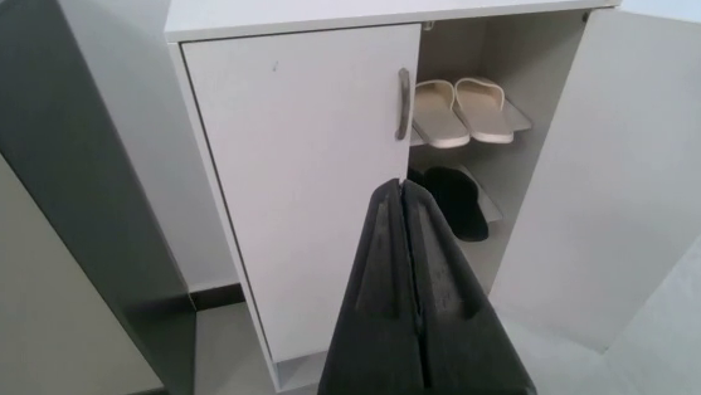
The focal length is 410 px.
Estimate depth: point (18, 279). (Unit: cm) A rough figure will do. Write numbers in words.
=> forty-seven centimetres
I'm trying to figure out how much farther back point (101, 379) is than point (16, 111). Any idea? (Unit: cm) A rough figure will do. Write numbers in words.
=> nineteen centimetres
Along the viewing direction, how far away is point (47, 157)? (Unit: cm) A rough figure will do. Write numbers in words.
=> forty-five centimetres
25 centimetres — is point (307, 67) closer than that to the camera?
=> no
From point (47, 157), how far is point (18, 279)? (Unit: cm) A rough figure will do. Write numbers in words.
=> fourteen centimetres
